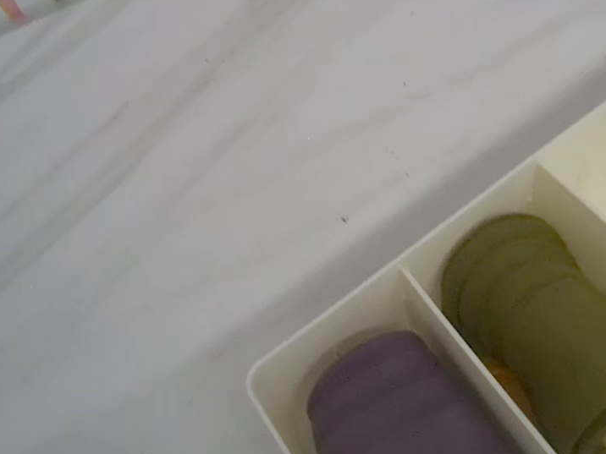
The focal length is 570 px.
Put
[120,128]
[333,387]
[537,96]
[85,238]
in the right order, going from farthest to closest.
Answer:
[120,128]
[85,238]
[537,96]
[333,387]

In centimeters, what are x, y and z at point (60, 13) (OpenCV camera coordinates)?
(-18.2, -15.5, 47.9)

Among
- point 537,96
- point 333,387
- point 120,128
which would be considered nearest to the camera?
point 333,387

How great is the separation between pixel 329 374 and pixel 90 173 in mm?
234

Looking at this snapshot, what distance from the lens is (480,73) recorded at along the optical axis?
1.133 ft

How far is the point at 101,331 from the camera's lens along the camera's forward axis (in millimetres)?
324

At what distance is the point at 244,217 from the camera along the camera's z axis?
0.34 metres

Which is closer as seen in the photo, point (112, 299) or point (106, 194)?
point (112, 299)

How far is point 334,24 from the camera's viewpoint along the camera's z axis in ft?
1.31

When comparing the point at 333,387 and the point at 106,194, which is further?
the point at 106,194

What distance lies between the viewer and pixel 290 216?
0.33 meters

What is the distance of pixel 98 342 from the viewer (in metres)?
0.32

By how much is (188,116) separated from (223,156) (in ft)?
0.15

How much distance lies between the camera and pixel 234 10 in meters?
0.43

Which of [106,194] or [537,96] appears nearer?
[537,96]

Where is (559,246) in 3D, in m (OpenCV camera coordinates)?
(0.106, 0.007, 0.222)

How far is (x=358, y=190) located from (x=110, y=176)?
0.525ft

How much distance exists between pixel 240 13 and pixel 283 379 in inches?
11.41

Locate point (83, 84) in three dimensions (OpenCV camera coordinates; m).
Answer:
(-0.149, -0.093, 0.430)

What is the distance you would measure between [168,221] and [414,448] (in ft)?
0.68

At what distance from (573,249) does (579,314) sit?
0.04 meters

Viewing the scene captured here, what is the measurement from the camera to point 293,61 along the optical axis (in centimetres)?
39.2

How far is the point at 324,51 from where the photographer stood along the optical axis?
0.39 m
